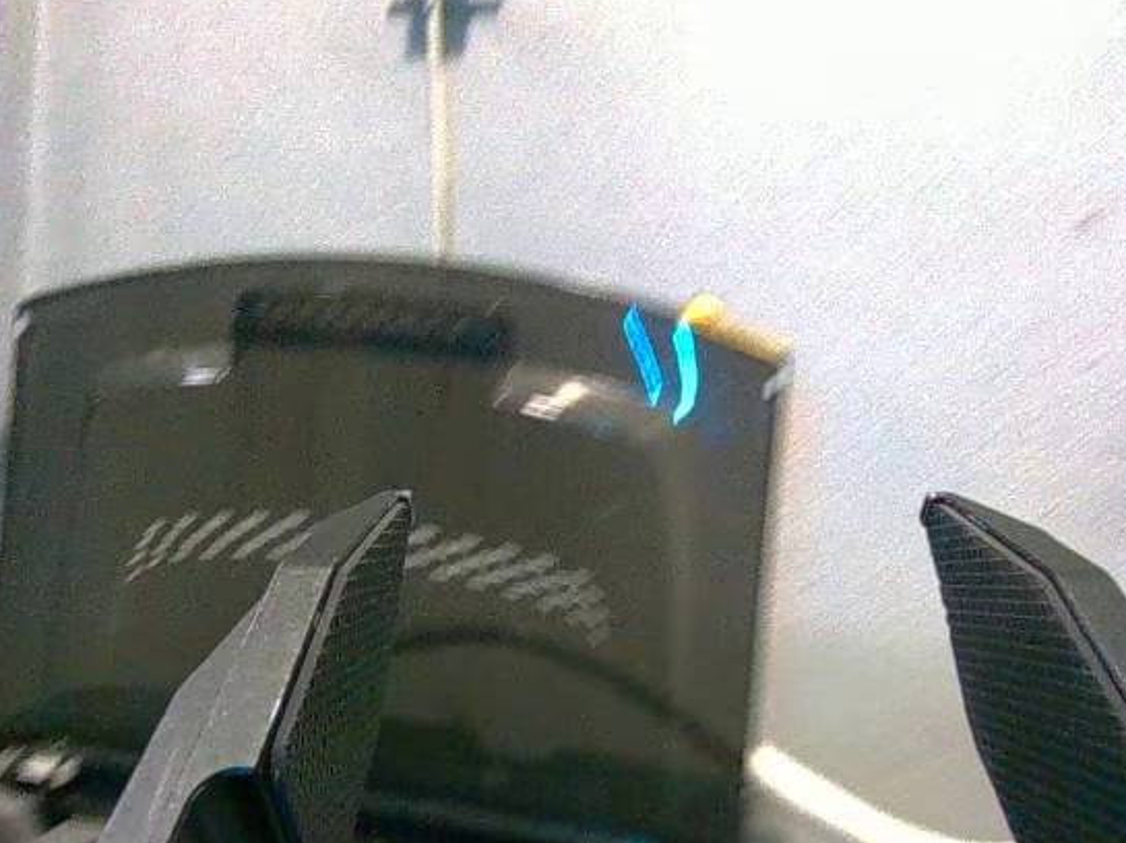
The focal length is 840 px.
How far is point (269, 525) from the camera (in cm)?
43.2
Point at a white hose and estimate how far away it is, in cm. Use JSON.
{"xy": [850, 833], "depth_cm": 36.9}
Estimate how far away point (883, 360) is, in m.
0.538
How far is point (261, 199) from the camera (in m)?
0.591
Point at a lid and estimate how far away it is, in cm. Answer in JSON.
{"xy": [538, 480], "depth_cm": 41.3}
